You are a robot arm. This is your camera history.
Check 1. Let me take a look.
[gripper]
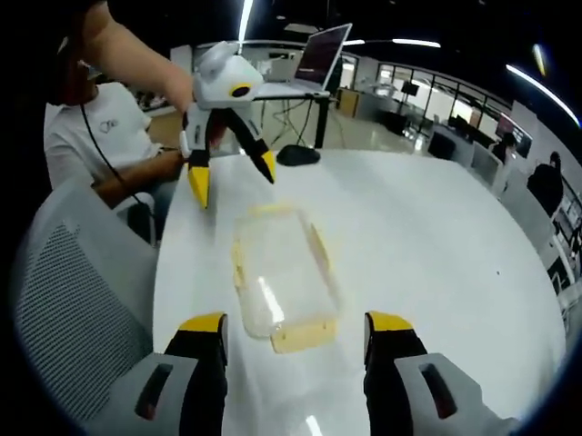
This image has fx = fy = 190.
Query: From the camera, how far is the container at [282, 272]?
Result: About 0.225 meters.
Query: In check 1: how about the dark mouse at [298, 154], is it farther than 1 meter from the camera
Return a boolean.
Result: False
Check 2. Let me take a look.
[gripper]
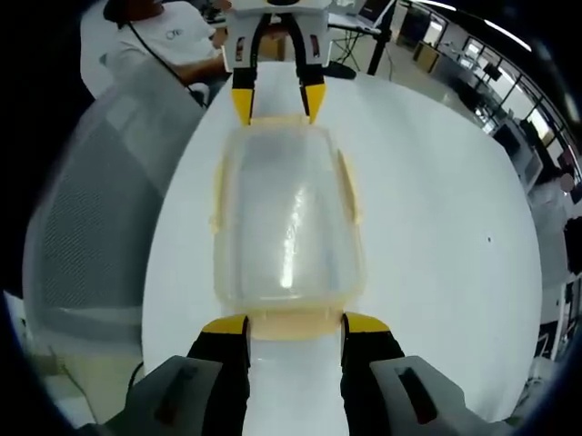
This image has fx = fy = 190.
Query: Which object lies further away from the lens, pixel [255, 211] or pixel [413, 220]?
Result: Pixel [413, 220].
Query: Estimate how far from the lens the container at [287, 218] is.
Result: About 0.196 meters.
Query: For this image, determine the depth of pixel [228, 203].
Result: About 0.202 meters.
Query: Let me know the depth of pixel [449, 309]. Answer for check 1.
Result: About 0.189 meters.
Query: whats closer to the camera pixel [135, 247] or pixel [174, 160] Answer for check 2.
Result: Pixel [135, 247].
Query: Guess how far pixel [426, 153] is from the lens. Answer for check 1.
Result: About 3.211 meters.
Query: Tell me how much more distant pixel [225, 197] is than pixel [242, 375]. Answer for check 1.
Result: About 0.185 meters.
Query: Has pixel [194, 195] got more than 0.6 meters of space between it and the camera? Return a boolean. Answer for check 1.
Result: False
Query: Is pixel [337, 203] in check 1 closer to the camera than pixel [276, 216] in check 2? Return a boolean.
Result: False
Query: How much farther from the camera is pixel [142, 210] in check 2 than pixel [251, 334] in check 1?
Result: 0.052 meters.
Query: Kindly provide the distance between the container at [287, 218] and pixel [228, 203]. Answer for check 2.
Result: About 0.068 meters.
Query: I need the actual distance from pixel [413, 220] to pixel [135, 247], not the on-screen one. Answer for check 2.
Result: About 0.407 meters.
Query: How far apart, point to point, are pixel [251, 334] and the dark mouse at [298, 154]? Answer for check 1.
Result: About 0.367 meters.
